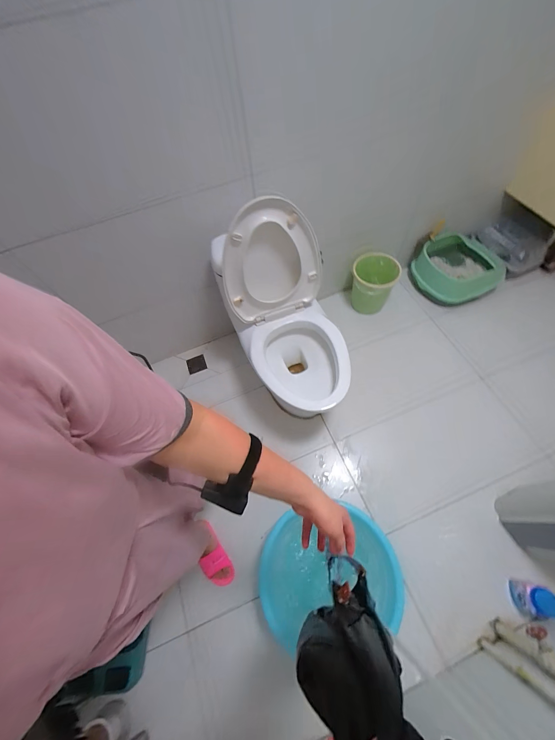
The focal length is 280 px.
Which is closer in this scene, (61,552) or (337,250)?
(61,552)

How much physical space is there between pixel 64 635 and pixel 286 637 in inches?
36.23

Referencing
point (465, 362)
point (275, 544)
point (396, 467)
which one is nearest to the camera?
point (275, 544)

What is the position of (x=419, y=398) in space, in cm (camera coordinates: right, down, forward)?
(66.8, 12.9, 132.5)

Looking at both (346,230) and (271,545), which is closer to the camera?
(271,545)

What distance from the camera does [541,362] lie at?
50.94 inches

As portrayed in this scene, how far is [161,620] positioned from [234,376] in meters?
0.993

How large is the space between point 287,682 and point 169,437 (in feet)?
3.854

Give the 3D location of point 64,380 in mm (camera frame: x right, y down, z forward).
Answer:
(-156, 7, 207)

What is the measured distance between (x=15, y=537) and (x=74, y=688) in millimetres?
1102

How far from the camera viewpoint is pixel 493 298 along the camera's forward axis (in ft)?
4.770

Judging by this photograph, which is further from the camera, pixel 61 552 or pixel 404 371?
pixel 404 371

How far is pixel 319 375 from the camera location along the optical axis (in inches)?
50.17

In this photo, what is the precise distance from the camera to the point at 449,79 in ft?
3.356

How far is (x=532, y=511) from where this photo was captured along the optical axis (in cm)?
92.0

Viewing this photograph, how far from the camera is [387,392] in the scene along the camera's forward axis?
1376 millimetres

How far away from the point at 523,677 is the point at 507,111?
1.961m

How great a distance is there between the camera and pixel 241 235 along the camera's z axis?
84.1 cm

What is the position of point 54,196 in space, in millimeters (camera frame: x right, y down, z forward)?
(-663, -518, 833)

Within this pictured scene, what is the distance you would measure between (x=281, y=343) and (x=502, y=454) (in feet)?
3.345

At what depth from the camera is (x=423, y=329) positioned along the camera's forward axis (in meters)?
1.477

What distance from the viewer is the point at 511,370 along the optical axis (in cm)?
130.1

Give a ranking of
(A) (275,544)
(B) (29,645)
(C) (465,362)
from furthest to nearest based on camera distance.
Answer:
(C) (465,362), (A) (275,544), (B) (29,645)
